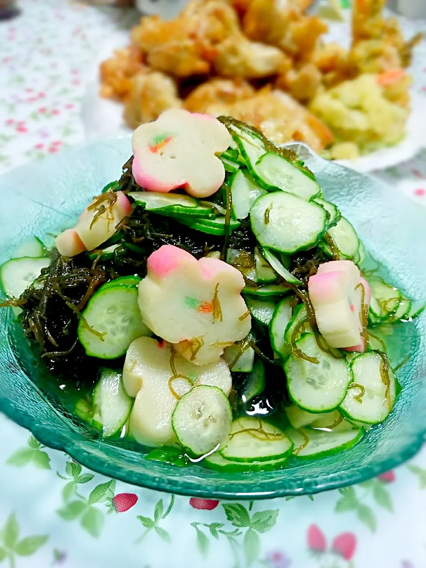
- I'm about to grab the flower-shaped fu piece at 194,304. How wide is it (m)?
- about 0.038 m
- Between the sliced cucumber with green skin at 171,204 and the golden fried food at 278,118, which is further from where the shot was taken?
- the golden fried food
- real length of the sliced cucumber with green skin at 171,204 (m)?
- about 0.030 m
